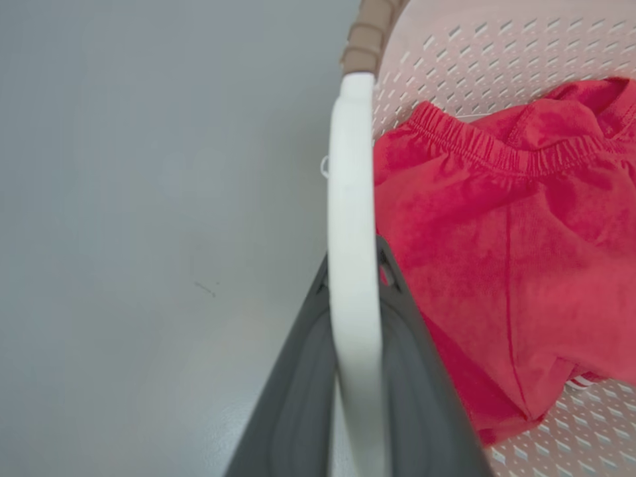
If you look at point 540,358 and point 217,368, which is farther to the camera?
point 217,368

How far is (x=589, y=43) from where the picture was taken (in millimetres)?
135

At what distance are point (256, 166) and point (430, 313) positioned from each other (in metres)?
0.133

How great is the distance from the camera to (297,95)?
0.666ft

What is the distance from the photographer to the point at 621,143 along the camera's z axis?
0.512 ft

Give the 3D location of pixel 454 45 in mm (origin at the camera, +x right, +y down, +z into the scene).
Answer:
(57, -81, 126)

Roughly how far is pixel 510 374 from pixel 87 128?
257mm

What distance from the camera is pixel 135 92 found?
0.198 m

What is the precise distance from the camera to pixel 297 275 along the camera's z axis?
0.206 m

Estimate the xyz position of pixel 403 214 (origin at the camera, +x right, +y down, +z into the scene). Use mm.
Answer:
(41, -11, 151)

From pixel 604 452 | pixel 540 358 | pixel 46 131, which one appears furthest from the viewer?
pixel 46 131

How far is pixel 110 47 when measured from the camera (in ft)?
0.643

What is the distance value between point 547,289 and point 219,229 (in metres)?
0.175

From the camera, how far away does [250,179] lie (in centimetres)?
20.3

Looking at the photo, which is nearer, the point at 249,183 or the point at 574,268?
the point at 574,268

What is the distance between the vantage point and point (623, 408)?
0.166 meters

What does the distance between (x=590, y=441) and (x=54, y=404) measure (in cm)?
30.6

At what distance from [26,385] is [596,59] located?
0.369 metres

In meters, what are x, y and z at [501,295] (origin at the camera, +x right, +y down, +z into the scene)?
(0.076, 0.023, 0.126)

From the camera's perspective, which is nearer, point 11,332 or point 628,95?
point 628,95

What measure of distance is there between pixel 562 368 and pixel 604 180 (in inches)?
3.41

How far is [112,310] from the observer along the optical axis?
0.202 metres

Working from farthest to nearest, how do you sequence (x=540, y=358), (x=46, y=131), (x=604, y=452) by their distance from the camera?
1. (x=46, y=131)
2. (x=604, y=452)
3. (x=540, y=358)
